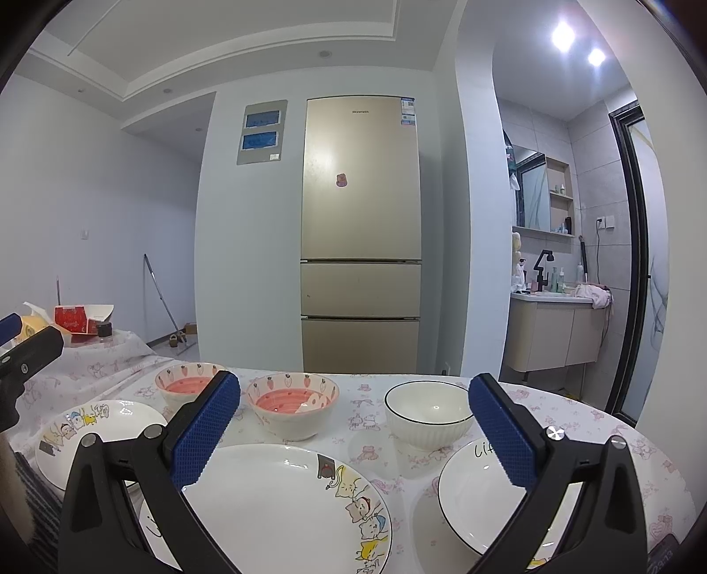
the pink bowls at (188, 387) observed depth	36 centimeters
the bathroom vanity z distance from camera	118 centimeters
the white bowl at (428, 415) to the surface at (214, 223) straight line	183 centimeters
